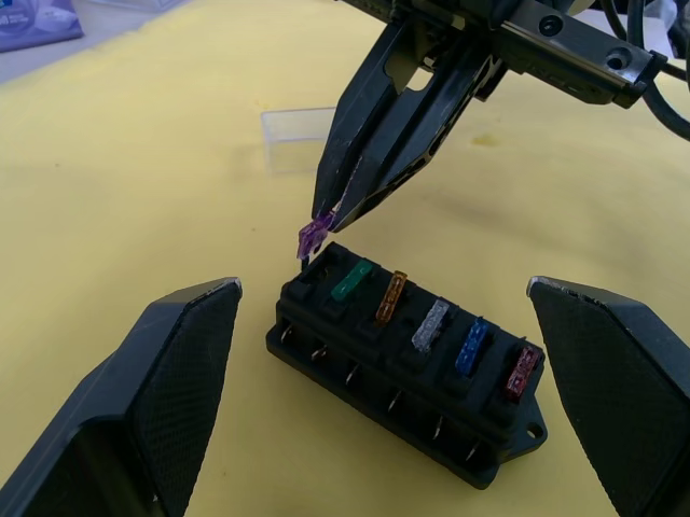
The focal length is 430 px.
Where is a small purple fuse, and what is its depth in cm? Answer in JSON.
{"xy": [313, 236], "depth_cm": 16.0}
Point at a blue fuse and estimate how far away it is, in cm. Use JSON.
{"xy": [468, 354], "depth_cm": 14.0}
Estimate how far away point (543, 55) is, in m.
0.125
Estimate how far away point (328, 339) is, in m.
0.155
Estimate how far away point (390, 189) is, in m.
0.149
